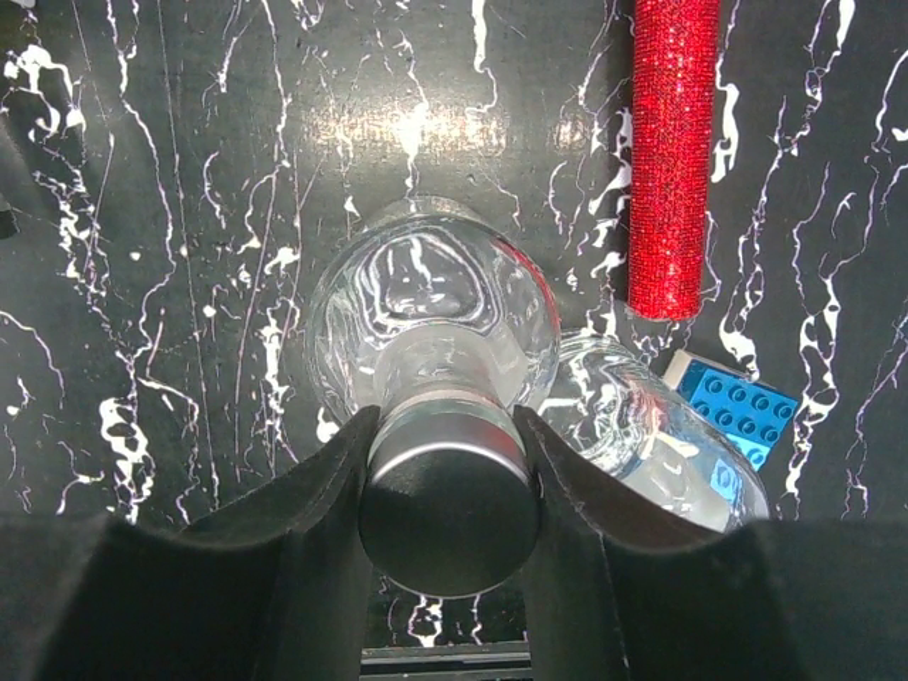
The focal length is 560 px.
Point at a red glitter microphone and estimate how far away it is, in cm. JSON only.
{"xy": [676, 31], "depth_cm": 26.1}
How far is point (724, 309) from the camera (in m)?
0.346
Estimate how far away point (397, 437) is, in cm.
10.4
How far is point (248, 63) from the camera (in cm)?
28.5
